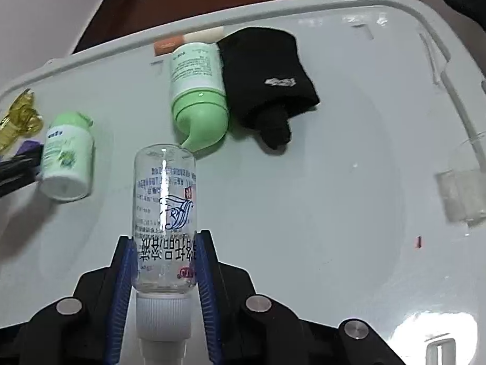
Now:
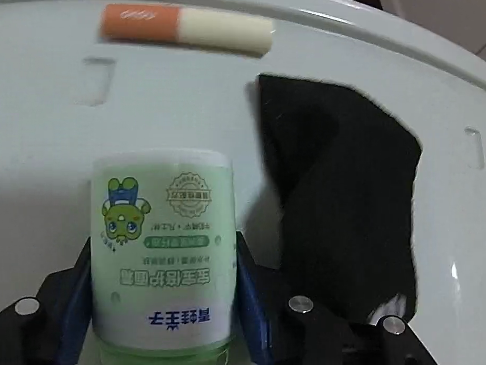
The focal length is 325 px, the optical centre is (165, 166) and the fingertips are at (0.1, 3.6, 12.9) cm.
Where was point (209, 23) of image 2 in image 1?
[197, 36]
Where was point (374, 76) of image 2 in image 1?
[288, 27]
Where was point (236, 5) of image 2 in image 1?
[209, 26]
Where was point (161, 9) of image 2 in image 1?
[177, 37]
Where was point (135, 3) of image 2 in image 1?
[166, 40]
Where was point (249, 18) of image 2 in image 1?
[214, 28]
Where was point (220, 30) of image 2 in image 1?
[201, 36]
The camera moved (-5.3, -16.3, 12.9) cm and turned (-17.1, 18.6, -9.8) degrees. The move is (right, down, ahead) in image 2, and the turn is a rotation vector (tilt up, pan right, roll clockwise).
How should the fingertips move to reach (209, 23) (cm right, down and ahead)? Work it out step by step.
In image 1: (197, 36)
Lens distortion: too large to triangulate
Depth ≈ 14.0 cm
Right of the camera ≈ 2.0 cm
Down from the camera ≈ -6.7 cm
Offset = (right, down, depth) − fingertips = (2.0, -6.7, 14.0) − (0.1, 3.6, 12.9) = (1.9, -10.3, 1.1) cm
Between the fingers? no
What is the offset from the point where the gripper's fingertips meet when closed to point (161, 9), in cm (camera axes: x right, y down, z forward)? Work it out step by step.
In image 1: (177, 37)
Lens distortion: too large to triangulate
Depth ≈ 14.1 cm
Right of the camera ≈ -0.2 cm
Down from the camera ≈ -7.4 cm
Offset = (right, down, depth) − fingertips = (-0.2, -7.4, 14.1) − (0.1, 3.6, 12.9) = (-0.3, -11.0, 1.2) cm
Between the fingers? no
